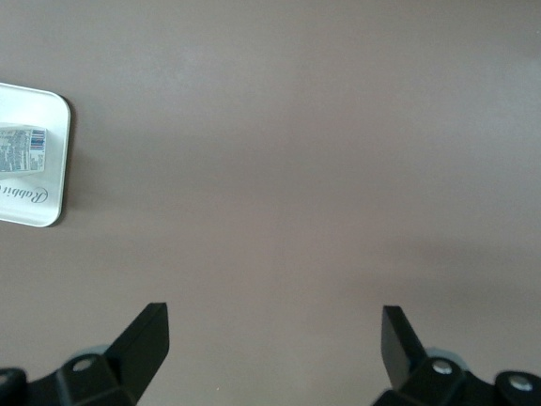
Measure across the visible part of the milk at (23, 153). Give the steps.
Actual size ≈ 7.6 cm
Opposite edges: (23, 125), (23, 175)
Size in pixels = 175 − 125 = 50 px
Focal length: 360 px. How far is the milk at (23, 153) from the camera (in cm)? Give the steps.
Distance from the camera = focal length × actual size / size in pixels = 360 × 7.6 / 50 = 54.7 cm
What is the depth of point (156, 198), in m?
0.59
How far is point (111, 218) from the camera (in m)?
0.60
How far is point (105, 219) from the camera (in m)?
0.60
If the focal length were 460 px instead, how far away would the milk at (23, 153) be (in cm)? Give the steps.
Distance from the camera = focal length × actual size / size in pixels = 460 × 7.6 / 50 = 69.9 cm
